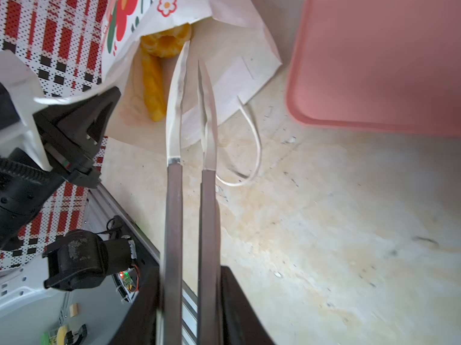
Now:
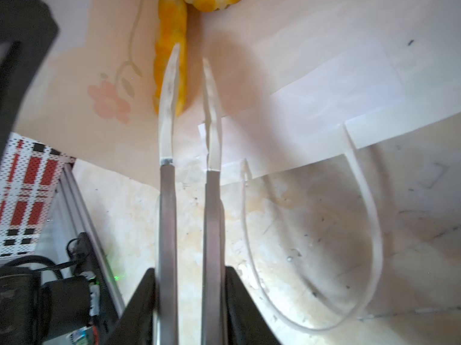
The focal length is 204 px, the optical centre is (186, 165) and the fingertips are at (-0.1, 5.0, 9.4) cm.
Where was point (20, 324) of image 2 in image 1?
[94, 255]
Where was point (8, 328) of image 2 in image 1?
[88, 256]
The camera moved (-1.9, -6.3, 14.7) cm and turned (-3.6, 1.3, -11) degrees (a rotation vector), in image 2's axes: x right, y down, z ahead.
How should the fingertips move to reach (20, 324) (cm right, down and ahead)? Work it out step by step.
Same point in image 1: (94, 255)
Lens distortion: small
With the camera's turn undone = (94, 255) rotated by (3.6, -1.3, 11) degrees = (76, 222)
Parallax in y = 222 - 324 = -102 px
Pixels from centre = 222 - 165 = 57 px
Depth = (focal length * move down - pixels from centre * move ahead) / parallax = (204 * (-6.3) - 57 * 14.7) / (-102) = (-1285.2 - 837.9) / (-102) = -2123.1 / (-102) = 20.8 cm
Right of the camera: about -17.1 cm
Down from the camera: about 15.2 cm
Offset = (right, down, depth) - fingertips = (-17.1, 15.2, 20.8) - (-0.1, 5.0, 9.4) = (-17.0, 10.2, 11.4) cm
Between the fingers? no
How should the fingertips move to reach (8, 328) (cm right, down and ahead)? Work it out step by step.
Same point in image 1: (88, 256)
Lens distortion: small
With the camera's turn undone = (88, 256) rotated by (3.6, -1.3, 11) degrees = (70, 222)
Parallax in y = 222 - 328 = -106 px
Pixels from centre = 222 - 165 = 57 px
Depth = (focal length * move down - pixels from centre * move ahead) / parallax = (204 * (-6.3) - 57 * 14.7) / (-106) = (-1285.2 - 837.9) / (-106) = -2123.1 / (-106) = 20.0 cm
Right of the camera: about -17.6 cm
Down from the camera: about 15.1 cm
Offset = (right, down, depth) - fingertips = (-17.6, 15.1, 20.0) - (-0.1, 5.0, 9.4) = (-17.5, 10.1, 10.6) cm
Between the fingers? no
